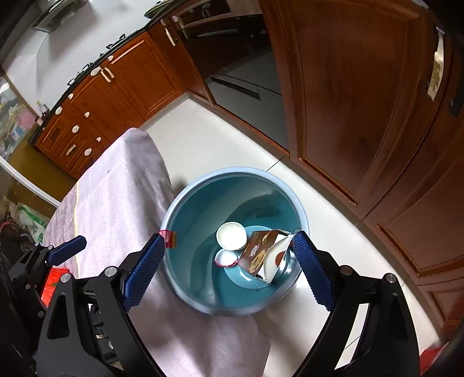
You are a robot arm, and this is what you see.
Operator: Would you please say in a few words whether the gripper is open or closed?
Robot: It is open
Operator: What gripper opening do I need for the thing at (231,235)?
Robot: ~7.4 cm
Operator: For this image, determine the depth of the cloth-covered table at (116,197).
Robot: ~29.1 cm
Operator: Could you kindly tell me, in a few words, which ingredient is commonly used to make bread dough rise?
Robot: Yeast
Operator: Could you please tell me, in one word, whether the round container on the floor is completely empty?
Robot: No
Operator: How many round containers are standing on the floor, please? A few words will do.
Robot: One round container
